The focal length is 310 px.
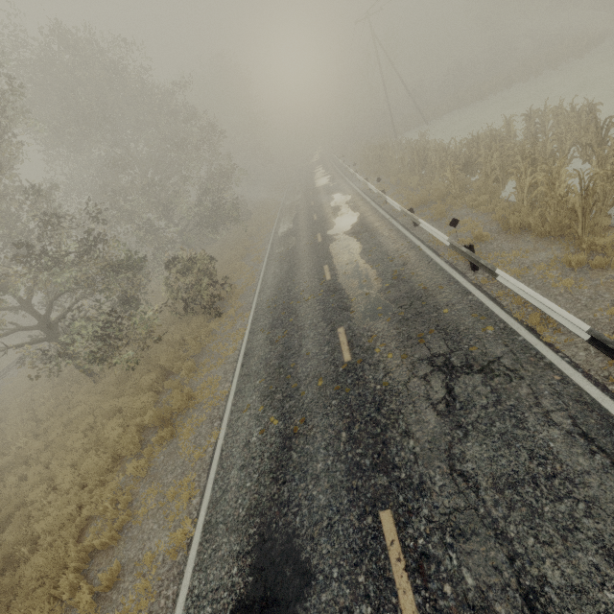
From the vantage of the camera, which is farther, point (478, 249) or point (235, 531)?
point (478, 249)

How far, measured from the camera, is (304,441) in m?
6.32

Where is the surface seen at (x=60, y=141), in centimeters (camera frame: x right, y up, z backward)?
(-1597, 1074, -1992)

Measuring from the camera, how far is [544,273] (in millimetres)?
7547

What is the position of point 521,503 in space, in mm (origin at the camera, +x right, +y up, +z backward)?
(2796, -2559, -4004)

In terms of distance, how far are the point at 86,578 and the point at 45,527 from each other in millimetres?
2719

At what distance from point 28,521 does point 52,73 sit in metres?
22.5

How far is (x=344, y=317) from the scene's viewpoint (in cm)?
944

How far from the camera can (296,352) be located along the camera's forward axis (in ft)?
29.7

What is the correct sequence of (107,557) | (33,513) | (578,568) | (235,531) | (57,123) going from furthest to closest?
1. (57,123)
2. (33,513)
3. (107,557)
4. (235,531)
5. (578,568)

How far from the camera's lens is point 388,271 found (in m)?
10.6

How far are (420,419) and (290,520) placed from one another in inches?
112

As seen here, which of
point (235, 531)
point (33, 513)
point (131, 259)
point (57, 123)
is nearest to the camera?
point (235, 531)

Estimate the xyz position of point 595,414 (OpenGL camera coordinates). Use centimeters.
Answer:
(424, -159, -451)

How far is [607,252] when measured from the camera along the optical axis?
7.07m

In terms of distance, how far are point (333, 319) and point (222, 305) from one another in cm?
846

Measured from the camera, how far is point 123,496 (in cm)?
748

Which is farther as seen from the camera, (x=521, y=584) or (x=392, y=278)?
(x=392, y=278)

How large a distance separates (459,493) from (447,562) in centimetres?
87

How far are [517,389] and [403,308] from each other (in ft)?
12.0

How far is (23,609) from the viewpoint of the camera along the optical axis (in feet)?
20.5

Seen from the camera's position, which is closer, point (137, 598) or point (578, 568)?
point (578, 568)
